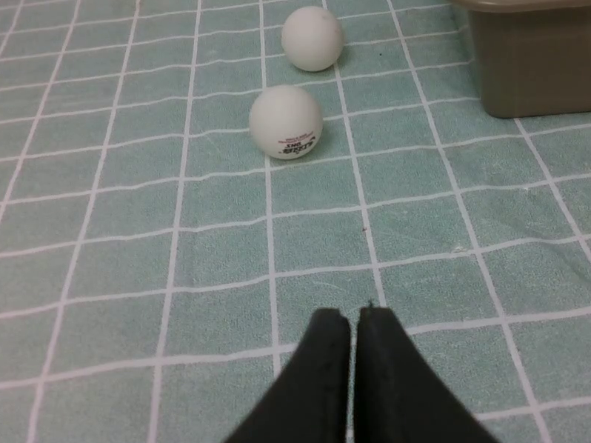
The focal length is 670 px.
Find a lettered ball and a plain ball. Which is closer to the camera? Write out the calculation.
Lettered ball: pixel (285, 121), depth ≈ 34.5 cm
Plain ball: pixel (312, 38), depth ≈ 41.0 cm
Compare the depths: 34.5 < 41.0
Answer: lettered ball
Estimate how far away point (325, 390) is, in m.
0.087
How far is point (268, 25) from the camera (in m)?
0.478
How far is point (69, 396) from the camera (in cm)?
26.0
